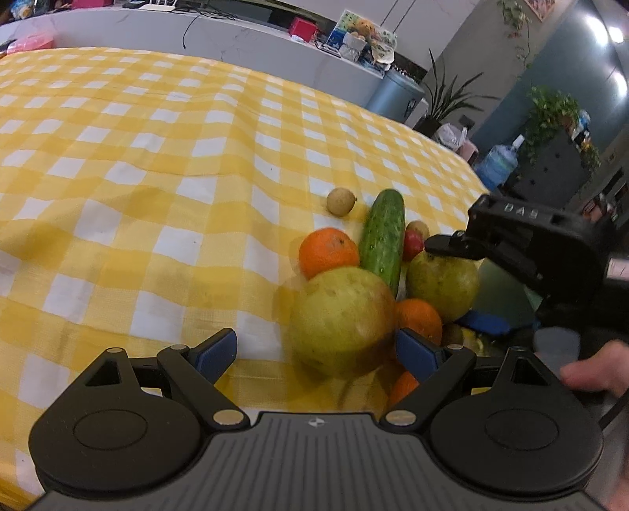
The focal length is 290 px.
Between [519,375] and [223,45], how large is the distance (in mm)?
1689

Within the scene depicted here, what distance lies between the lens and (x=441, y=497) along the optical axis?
0.114 ft

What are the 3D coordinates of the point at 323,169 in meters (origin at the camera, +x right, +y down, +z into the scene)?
(0.007, -0.102, 0.313)

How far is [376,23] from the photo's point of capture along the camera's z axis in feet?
4.45

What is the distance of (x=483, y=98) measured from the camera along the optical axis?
5.900 feet

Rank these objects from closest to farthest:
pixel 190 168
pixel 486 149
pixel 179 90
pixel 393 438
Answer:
1. pixel 393 438
2. pixel 190 168
3. pixel 179 90
4. pixel 486 149

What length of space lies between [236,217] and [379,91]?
158.6 centimetres

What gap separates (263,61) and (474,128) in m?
1.81

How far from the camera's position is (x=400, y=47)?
59.07 inches

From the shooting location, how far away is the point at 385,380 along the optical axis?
0.19m

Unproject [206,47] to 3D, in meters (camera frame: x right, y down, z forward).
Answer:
(-0.575, -1.119, 1.147)

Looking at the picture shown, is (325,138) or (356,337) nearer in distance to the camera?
(356,337)

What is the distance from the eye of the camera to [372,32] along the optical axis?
1.37 meters

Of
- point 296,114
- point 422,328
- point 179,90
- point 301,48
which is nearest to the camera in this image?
point 422,328

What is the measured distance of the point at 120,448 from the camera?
0.135 feet

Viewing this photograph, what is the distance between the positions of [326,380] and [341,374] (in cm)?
2.8

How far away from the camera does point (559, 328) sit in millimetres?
129

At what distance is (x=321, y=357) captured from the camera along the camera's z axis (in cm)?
14.5

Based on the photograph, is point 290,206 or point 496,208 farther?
point 290,206

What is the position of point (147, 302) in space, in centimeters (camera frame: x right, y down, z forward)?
(-9.8, 2.3, 14.8)

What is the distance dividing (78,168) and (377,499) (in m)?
0.27

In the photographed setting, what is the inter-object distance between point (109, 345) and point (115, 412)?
95 mm

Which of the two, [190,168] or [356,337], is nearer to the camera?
[356,337]
